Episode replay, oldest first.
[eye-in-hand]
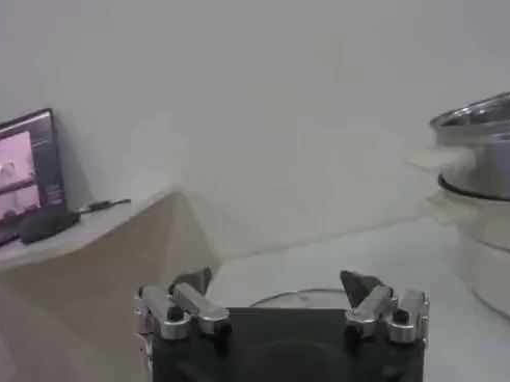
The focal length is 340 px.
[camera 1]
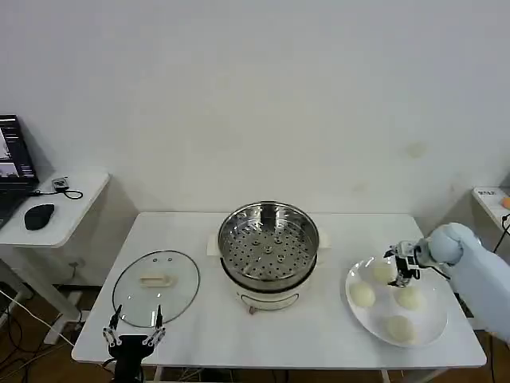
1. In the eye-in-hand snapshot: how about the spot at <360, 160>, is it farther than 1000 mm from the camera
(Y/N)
N
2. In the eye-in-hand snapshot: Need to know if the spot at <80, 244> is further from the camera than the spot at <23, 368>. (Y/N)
N
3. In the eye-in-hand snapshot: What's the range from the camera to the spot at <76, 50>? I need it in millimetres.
769
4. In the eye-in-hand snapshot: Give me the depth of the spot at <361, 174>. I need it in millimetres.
705
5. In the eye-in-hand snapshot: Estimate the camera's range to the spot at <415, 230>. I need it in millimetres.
644
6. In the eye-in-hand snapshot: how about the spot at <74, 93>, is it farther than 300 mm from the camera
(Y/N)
Y
